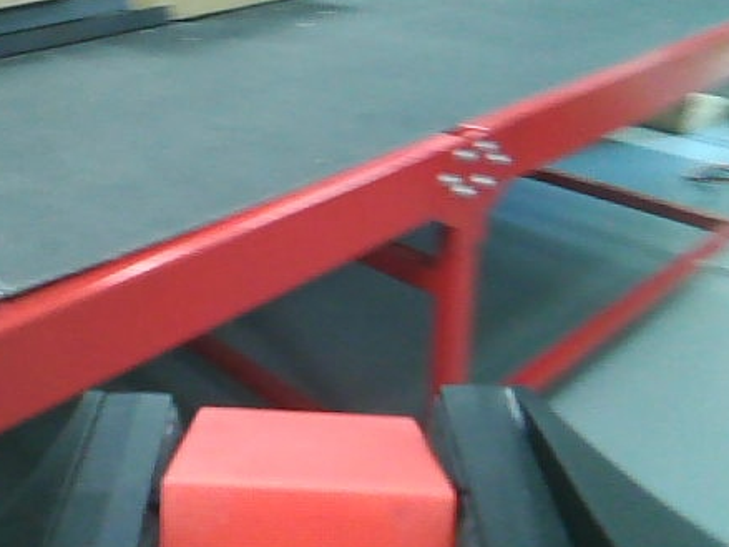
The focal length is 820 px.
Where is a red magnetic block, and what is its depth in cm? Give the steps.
Position in the image: (308, 522)
Edges: (161, 527), (452, 527)
Size in pixels = 452 - 161 = 291 px
True size ≈ 3.3 cm
Depth = focal length · true size / size in pixels = 820 · 3.3 / 291 = 9.3 cm
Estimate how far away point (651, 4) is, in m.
1.633
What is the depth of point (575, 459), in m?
0.093
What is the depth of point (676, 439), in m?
1.639
